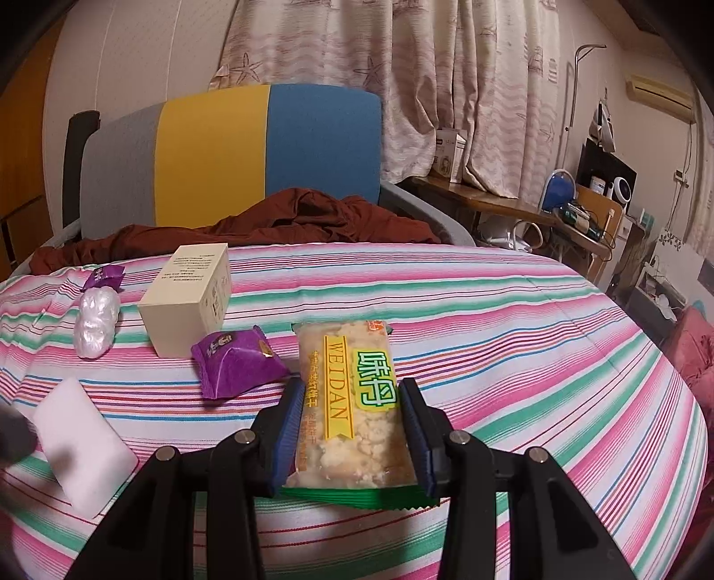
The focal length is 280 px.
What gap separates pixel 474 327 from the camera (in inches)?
9.64

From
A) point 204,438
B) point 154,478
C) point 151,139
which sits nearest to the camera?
point 154,478

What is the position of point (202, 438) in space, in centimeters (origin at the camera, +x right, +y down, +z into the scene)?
(-8.8, 7.5, 13.3)

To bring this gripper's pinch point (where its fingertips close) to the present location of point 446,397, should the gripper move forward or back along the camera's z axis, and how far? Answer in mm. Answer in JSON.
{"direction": "forward", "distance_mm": 48}

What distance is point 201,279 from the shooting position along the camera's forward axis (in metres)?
0.180

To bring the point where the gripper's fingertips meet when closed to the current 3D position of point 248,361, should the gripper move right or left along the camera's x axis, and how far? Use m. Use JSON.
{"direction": "left", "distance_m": 0.063}

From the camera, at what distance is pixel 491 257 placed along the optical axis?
1.308ft

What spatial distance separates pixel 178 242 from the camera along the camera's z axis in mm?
336

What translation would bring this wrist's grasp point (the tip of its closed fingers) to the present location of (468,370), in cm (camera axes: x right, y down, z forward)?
(9.2, 1.0, 7.0)

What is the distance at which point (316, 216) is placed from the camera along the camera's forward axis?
1.717 ft

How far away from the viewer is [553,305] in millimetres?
299

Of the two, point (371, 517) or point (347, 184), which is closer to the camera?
point (371, 517)

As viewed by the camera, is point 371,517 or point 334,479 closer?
point 334,479

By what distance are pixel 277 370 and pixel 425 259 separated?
0.260 m

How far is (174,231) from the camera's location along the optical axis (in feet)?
1.133

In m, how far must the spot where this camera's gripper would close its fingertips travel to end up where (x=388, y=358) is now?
0.023

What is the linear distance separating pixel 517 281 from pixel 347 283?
24.9cm

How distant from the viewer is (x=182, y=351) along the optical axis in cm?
17.7

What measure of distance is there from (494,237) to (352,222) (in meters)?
0.608

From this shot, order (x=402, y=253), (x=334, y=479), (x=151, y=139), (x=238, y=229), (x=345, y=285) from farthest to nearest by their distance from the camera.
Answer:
1. (x=151, y=139)
2. (x=238, y=229)
3. (x=402, y=253)
4. (x=345, y=285)
5. (x=334, y=479)

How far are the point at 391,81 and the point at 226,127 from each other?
62.4 cm

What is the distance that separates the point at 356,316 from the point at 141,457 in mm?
205

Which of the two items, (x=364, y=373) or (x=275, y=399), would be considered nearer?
(x=364, y=373)

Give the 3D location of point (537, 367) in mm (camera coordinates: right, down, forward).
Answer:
(170, 51, 204)

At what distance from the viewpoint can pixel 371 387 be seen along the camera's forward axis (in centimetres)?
11.9

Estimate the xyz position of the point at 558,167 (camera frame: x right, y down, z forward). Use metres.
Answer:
(1.368, -0.952, 1.220)

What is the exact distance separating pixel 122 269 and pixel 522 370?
0.429 m
